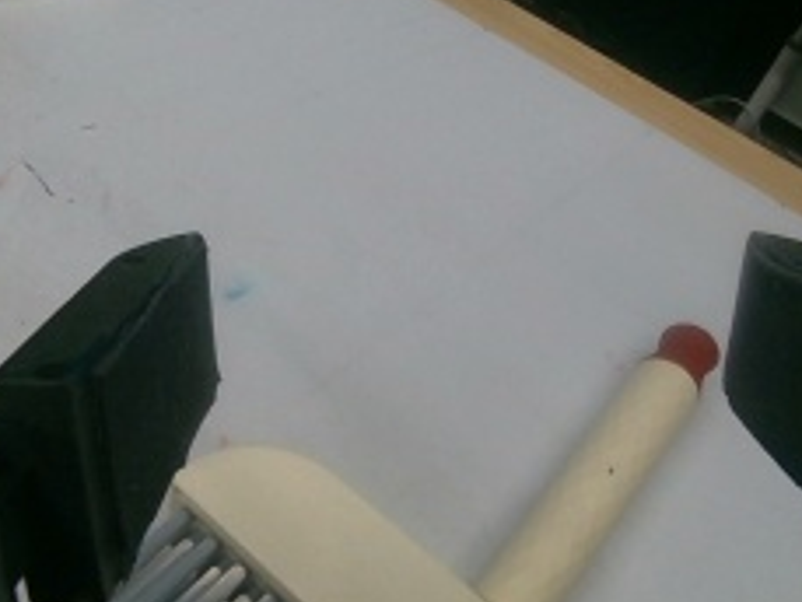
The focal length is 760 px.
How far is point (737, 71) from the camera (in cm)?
162.7
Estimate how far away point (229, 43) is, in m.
0.376
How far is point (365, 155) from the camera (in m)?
0.336
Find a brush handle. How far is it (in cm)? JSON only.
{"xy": [544, 558], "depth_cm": 20.1}
